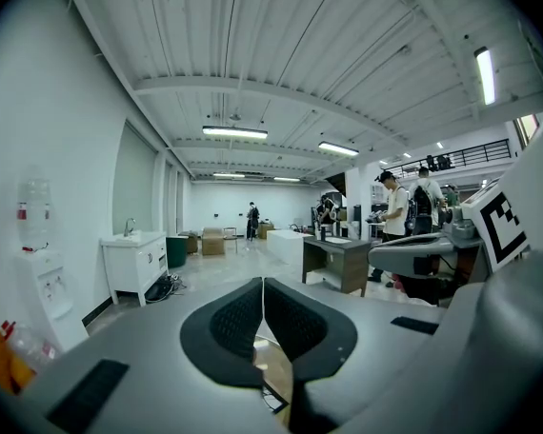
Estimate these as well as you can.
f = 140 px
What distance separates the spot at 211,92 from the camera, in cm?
166
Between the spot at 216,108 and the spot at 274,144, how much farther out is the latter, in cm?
158
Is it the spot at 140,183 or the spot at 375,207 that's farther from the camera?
spot at 375,207
